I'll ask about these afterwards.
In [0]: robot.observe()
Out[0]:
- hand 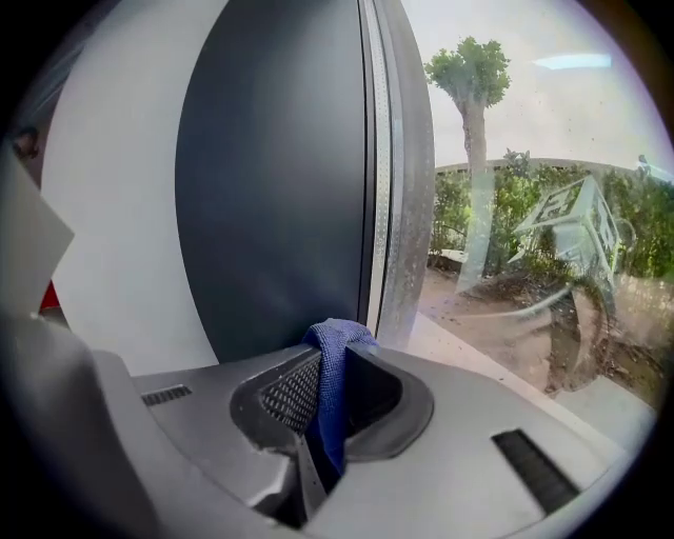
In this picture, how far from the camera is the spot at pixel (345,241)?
10.4 centimeters.
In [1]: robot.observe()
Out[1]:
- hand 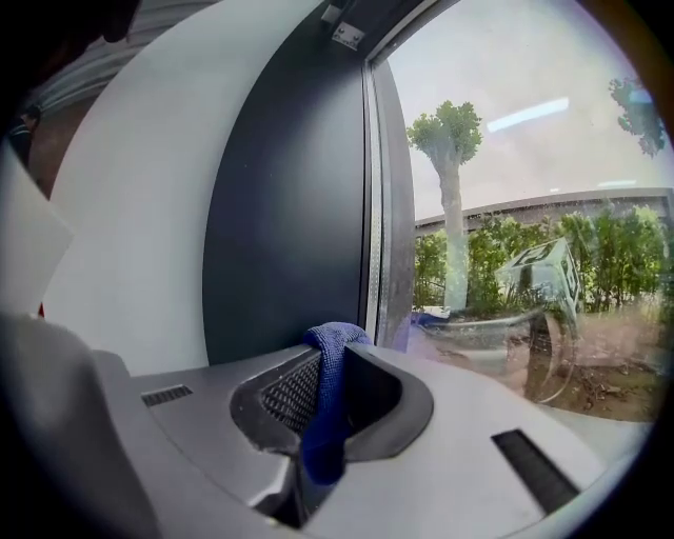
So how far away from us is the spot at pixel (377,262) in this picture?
13.9 centimeters.
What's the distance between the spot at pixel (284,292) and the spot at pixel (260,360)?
4.4 centimeters.
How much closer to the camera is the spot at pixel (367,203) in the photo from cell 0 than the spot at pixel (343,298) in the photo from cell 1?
2.1 centimeters.
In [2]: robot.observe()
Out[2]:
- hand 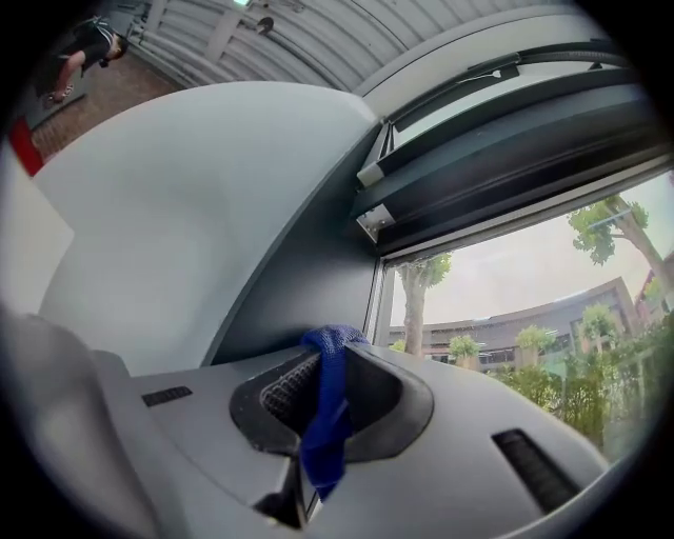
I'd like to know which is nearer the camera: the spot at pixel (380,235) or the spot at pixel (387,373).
The spot at pixel (387,373).
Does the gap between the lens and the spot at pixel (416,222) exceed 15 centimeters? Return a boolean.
True
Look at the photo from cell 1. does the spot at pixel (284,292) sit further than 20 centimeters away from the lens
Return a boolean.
False
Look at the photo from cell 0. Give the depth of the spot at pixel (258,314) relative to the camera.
9.7 centimeters.
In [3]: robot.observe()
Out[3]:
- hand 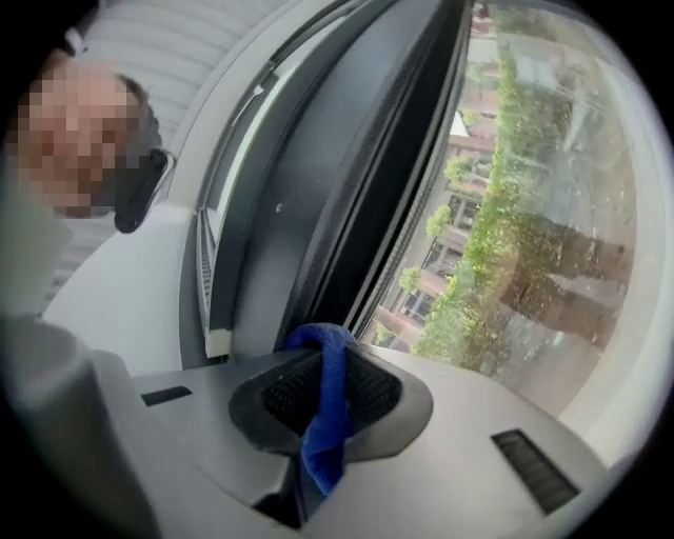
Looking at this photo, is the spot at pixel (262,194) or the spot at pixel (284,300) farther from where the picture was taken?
The spot at pixel (262,194).
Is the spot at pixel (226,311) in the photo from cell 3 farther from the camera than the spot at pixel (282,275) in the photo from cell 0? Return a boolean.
True
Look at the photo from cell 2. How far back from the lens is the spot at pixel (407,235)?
19.0 centimeters.
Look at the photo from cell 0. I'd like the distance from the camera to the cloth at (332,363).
8.8 centimeters.
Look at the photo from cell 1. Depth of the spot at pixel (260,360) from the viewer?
7.0 centimeters.
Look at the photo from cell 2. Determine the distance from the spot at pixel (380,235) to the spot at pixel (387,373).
18.3 centimeters.
